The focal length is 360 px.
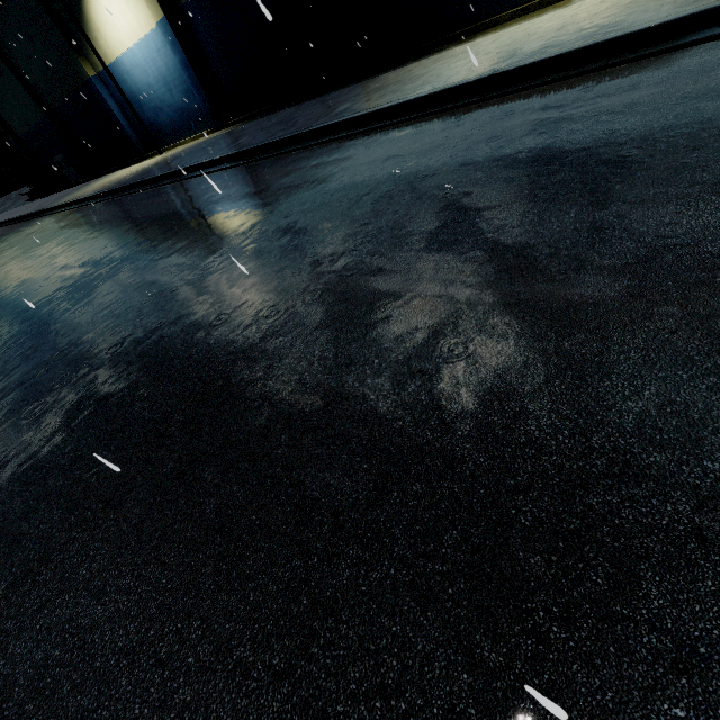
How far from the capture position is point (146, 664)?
5.19ft

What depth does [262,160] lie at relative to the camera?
31.9 ft

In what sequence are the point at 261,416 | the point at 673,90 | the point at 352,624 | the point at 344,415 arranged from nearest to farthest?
the point at 352,624, the point at 344,415, the point at 261,416, the point at 673,90

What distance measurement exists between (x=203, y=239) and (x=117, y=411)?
3.97 meters

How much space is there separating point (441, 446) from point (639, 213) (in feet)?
7.77

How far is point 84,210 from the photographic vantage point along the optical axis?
1612cm

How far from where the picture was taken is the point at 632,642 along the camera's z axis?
1134 millimetres

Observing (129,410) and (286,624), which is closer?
(286,624)

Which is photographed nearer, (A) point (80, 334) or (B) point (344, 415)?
(B) point (344, 415)

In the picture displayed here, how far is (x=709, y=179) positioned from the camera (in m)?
2.64

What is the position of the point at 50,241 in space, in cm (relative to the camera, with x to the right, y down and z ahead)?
(-1102, -422, 1280)

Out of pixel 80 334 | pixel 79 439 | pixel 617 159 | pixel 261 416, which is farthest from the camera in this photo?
pixel 80 334

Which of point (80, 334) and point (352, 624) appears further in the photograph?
point (80, 334)

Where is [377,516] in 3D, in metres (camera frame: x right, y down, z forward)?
(0.08, 0.74, 1.70)

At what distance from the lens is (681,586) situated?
46.7 inches

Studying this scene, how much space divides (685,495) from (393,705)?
4.27 ft

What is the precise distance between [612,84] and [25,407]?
8070 millimetres

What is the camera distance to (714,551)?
4.00ft

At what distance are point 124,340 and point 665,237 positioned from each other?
5.15 m

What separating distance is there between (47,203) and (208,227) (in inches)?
1164

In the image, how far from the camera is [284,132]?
1024 cm

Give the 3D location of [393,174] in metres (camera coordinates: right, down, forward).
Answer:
(0.48, -2.65, 5.16)

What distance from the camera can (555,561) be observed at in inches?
53.0
